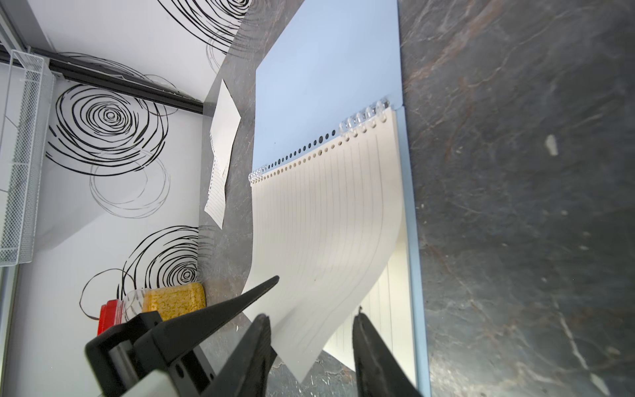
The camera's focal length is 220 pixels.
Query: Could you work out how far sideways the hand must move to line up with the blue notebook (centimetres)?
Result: right by 1.7
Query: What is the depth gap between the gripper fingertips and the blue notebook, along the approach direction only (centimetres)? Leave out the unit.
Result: 19.3
